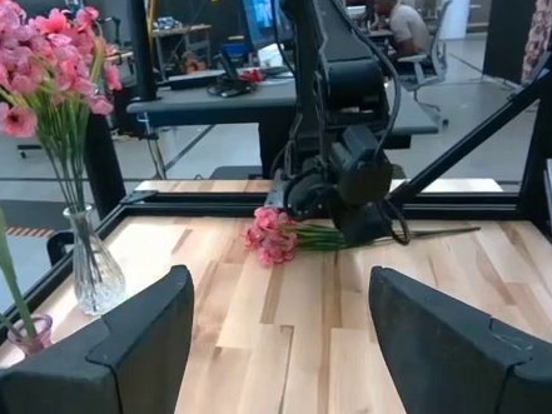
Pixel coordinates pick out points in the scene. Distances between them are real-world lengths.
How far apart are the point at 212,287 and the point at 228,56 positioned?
78.1 centimetres

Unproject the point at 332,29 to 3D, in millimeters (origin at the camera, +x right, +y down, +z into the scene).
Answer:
(67, -215, 499)

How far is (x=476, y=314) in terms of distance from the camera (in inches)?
3.13

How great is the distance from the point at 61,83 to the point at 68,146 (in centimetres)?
8.9

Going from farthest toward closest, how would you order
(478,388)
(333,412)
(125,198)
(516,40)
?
(516,40) → (125,198) → (333,412) → (478,388)

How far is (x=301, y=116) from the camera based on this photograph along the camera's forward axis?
0.672 meters

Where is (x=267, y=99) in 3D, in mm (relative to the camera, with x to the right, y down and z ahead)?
(-24, -267, 1010)

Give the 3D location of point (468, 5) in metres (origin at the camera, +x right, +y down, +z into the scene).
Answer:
(2.264, -2.378, 4.955)

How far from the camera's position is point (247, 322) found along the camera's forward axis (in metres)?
0.502

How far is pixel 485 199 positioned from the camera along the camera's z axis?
73.6 centimetres

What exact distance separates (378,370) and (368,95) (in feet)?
1.002

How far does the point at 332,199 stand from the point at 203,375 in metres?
0.280

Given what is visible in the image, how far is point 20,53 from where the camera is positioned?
33.3cm

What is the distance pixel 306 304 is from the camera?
52.8 centimetres

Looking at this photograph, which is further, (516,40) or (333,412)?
(516,40)

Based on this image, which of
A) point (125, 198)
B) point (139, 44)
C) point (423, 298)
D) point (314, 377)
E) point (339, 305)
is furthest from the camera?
point (139, 44)

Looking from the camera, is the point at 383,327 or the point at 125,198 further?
the point at 125,198

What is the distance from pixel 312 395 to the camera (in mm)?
403

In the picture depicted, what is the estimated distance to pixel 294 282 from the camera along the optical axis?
0.574m

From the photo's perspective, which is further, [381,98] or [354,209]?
[354,209]

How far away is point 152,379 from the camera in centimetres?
7.1

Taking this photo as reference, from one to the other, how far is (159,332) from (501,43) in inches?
229.90

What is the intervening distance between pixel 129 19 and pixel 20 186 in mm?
2942
